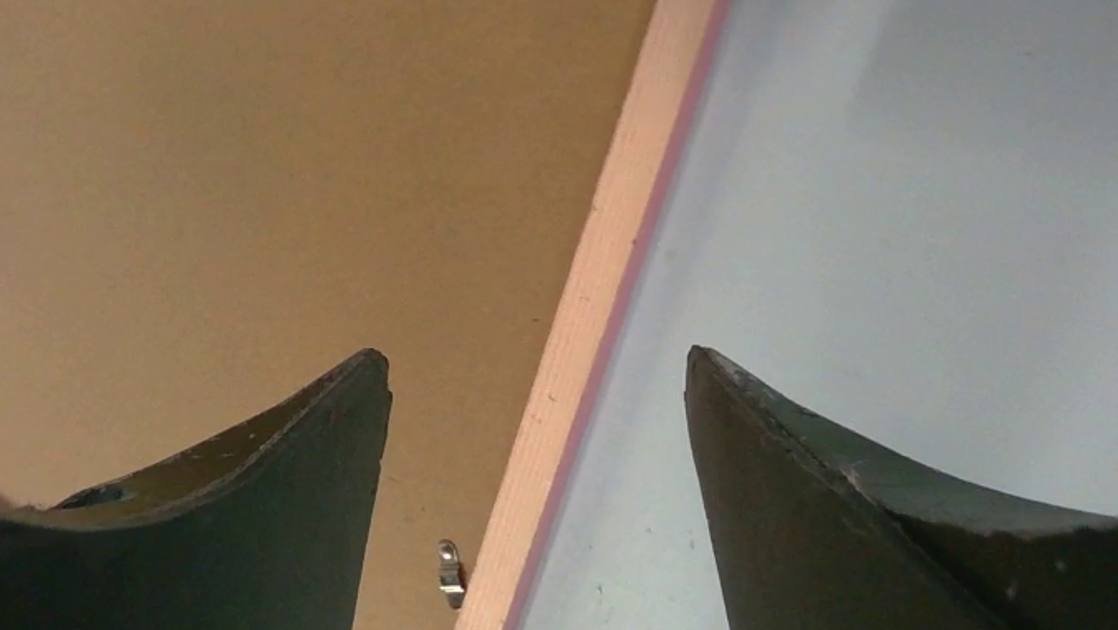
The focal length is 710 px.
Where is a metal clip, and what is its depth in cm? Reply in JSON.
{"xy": [451, 567], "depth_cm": 25.1}
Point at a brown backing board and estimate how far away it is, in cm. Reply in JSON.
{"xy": [285, 80], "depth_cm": 25.8}
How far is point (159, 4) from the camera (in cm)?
27.9
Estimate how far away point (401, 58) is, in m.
0.239
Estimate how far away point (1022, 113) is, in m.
0.180
